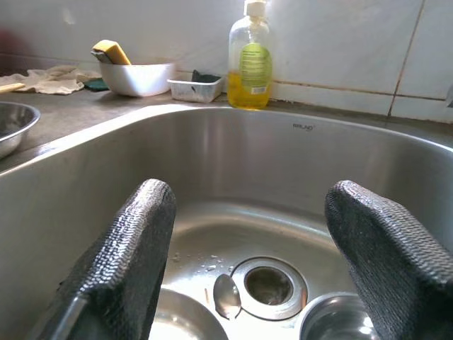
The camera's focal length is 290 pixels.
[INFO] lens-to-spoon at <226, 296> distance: 381mm
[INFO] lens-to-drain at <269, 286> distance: 405mm
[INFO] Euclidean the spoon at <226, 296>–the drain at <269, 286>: 65mm
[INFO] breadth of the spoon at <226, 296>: 34mm
